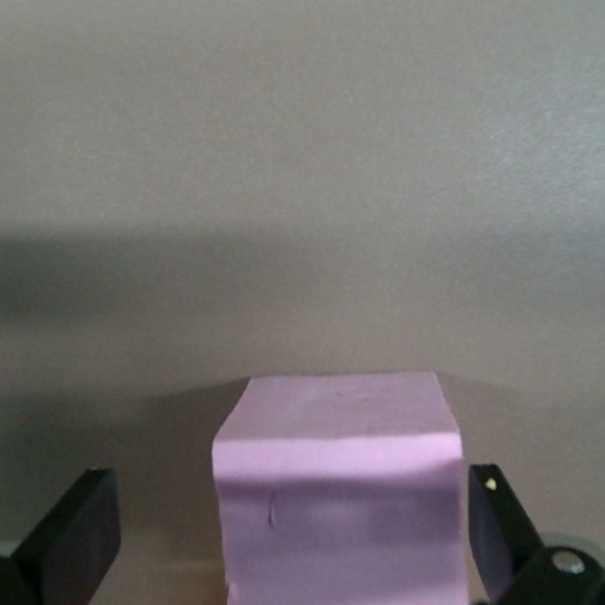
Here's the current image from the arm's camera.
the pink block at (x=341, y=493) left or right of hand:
Right.
